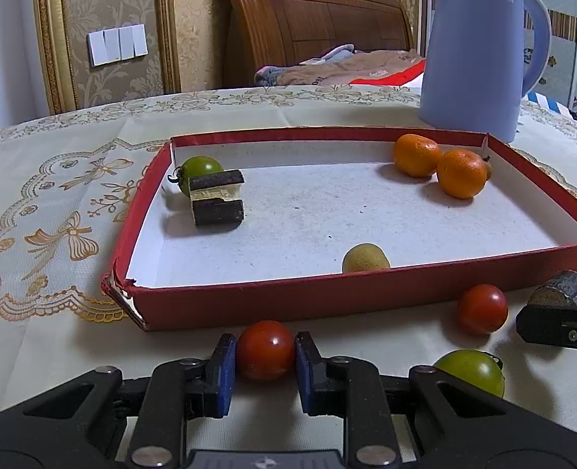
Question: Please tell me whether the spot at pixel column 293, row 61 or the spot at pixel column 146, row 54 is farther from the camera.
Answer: the spot at pixel column 293, row 61

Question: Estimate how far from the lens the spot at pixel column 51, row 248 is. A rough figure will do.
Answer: 0.23 meters

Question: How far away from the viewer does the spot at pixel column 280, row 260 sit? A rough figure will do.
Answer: 0.23 meters

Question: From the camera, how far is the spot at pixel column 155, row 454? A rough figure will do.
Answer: 0.06 meters

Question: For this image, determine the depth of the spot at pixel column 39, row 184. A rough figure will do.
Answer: 0.33 meters

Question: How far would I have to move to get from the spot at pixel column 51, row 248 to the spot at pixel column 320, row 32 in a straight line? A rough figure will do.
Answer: 1.56 meters

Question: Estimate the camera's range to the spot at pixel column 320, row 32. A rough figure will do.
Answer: 1.49 meters

